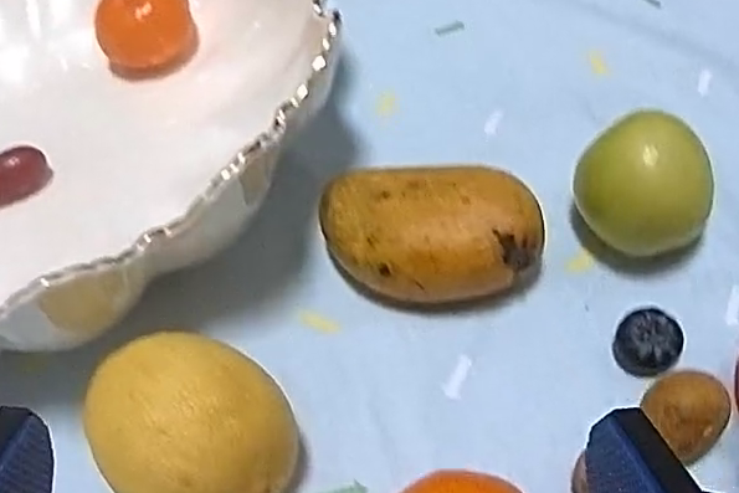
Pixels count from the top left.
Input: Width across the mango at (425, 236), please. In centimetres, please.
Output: 4.4 cm
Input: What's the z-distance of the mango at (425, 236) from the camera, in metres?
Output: 0.229 m
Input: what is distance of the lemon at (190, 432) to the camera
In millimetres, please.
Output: 178 mm
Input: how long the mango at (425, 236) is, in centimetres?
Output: 7.1 cm
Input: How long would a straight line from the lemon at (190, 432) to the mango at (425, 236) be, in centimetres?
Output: 9.3 cm
